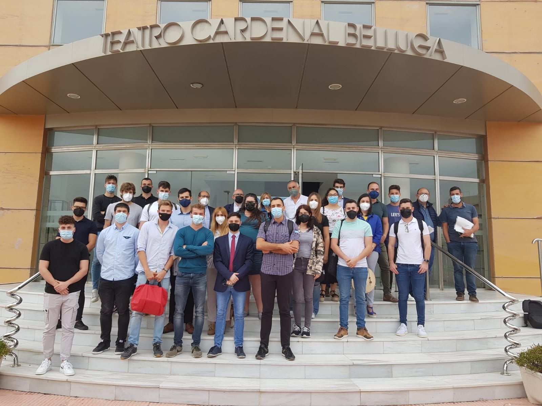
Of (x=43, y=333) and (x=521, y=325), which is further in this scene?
(x=521, y=325)

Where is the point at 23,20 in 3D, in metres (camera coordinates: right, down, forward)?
(-6.10, -4.50, 9.30)

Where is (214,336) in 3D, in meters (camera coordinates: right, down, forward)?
(-0.76, 1.78, 5.04)

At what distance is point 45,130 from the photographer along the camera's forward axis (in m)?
9.38

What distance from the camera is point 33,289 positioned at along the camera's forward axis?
716 cm

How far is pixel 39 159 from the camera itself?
9.20 metres

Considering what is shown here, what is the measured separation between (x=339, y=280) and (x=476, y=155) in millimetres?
6347

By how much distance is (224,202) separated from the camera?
882 centimetres

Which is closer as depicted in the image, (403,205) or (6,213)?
(403,205)

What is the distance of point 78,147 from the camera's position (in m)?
9.37

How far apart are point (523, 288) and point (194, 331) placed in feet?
25.9

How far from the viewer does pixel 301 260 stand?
511cm

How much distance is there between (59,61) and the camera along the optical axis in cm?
677

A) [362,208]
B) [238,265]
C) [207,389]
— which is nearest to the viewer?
[207,389]

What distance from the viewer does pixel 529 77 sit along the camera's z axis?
29.8ft

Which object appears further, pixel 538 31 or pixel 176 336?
pixel 538 31

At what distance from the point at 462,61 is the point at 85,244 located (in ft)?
22.5

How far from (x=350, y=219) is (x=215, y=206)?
4.12 m

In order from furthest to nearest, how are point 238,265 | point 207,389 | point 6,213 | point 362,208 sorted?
point 6,213 > point 362,208 > point 238,265 > point 207,389

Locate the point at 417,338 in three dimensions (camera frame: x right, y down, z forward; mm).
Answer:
(2030, 1880, 5234)

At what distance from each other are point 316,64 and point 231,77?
5.50 feet

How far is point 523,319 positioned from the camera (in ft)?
20.5

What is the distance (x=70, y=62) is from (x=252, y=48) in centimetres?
324
